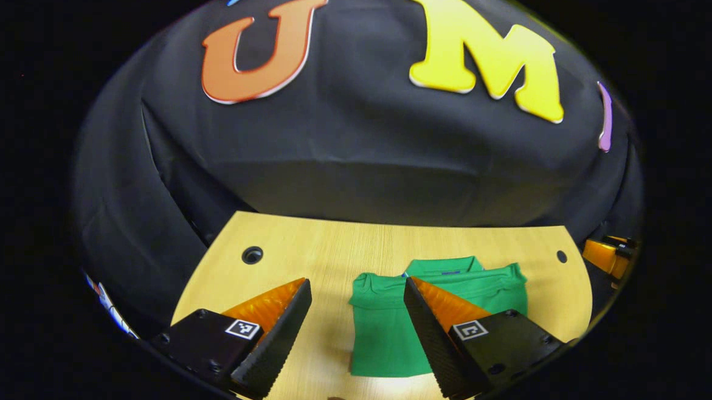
pixel of the wooden table: (317,251)
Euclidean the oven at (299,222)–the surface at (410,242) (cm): No oven visible.
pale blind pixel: No pale blind in view.
more distant: the surface at (261,307) or the surface at (231,199): surface at (231,199)
extra camera distance the surface at (270,228) compared to the surface at (388,134) (cm): 12.5
green shirt pixel: (389,323)
